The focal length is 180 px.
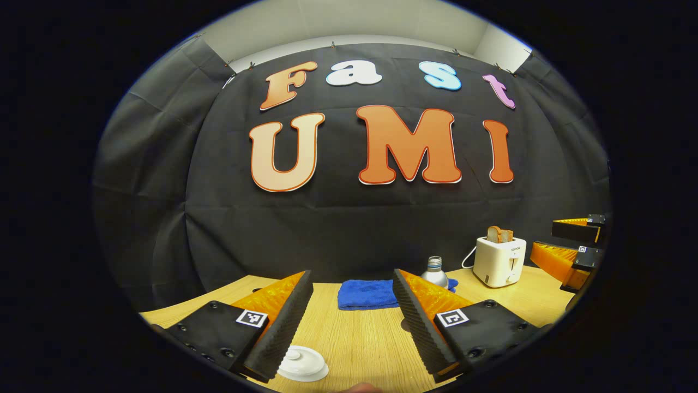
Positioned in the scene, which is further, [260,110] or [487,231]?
[260,110]

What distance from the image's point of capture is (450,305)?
72 mm

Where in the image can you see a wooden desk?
(359, 338)

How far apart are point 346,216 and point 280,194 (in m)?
0.249

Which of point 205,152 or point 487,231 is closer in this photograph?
point 487,231

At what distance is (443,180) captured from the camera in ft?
1.706

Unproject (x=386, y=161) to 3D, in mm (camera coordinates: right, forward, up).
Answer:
(119, 545, 144)

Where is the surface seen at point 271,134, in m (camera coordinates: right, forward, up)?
(-0.309, 0.591, 0.296)

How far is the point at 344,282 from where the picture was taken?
21.71 inches

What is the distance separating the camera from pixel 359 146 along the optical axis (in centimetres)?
56.2

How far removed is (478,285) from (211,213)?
1051 millimetres

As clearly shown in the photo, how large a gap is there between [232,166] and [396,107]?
2.299 ft

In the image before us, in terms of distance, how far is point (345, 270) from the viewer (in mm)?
585

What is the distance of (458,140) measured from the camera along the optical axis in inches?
20.02

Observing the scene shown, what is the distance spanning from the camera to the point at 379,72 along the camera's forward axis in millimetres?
540

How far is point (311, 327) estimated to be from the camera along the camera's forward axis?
0.981ft

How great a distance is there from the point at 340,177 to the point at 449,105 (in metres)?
0.550
